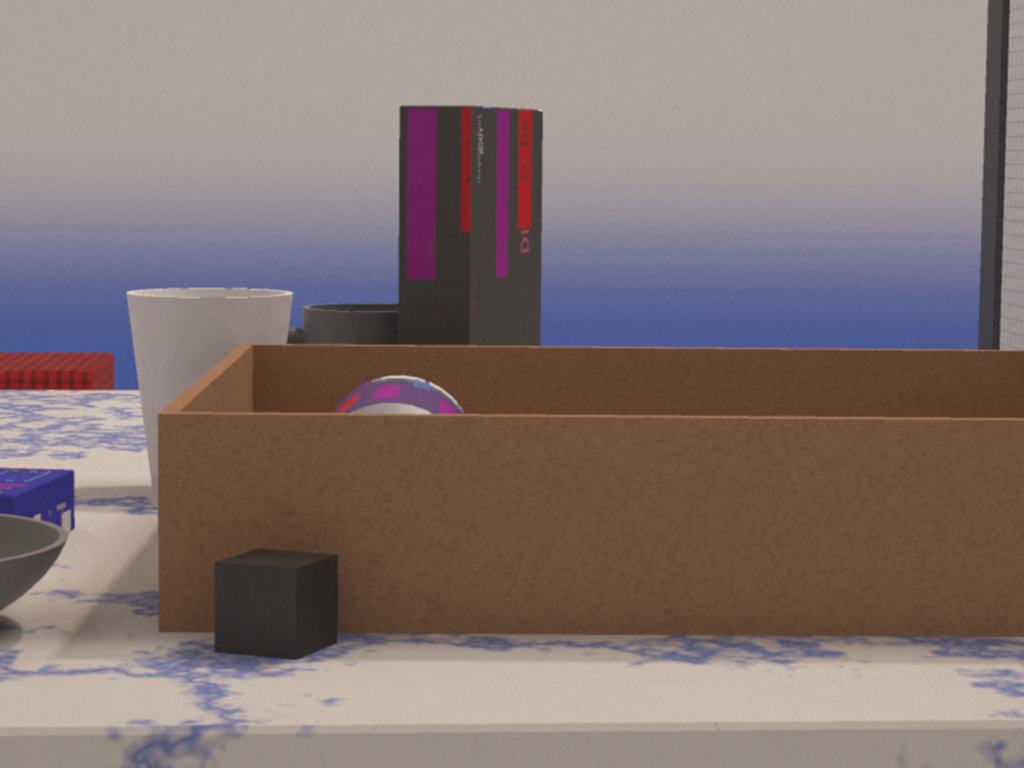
Tell me the distance from the camera to the surface at (x=496, y=765). Tell me briefly.
I'd say 68.2 cm.
Tell me the distance from the camera to the surface at (x=363, y=544). Tell me briefly.
I'd say 80.6 cm.
Tell me the distance from the camera to the surface at (x=130, y=428). Tell me briefly.
I'd say 140.4 cm.
